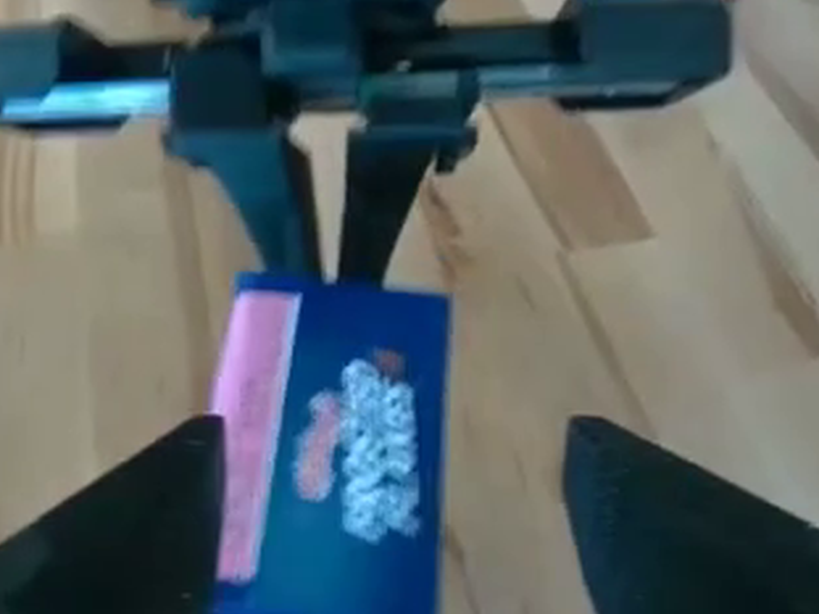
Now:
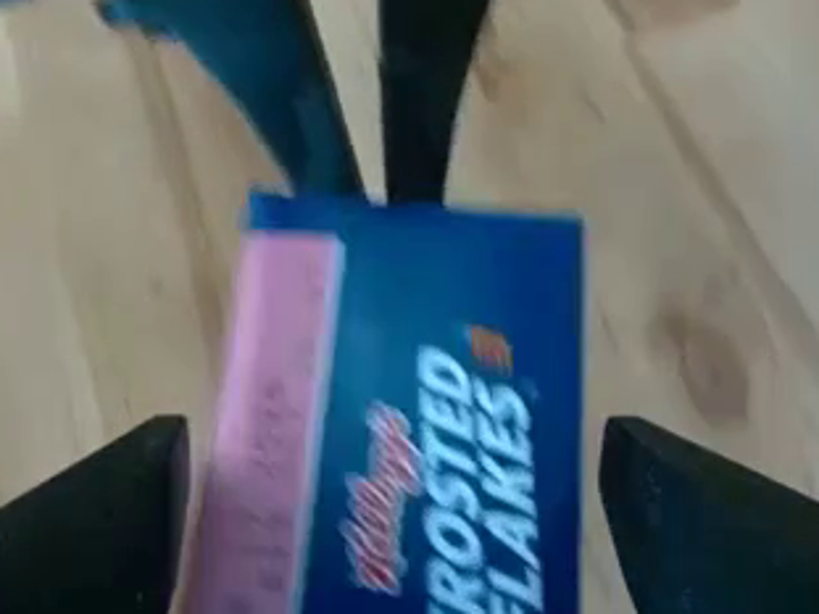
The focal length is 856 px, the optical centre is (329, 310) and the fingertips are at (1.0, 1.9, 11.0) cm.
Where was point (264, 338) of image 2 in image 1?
[246, 352]
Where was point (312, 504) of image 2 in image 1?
[273, 451]
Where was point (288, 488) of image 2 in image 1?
[259, 440]
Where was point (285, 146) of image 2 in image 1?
[270, 246]
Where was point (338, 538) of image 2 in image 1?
[289, 470]
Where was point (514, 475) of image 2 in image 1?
[401, 434]
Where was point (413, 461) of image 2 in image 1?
[337, 426]
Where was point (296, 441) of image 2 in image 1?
[264, 412]
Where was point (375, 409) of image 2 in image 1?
[316, 395]
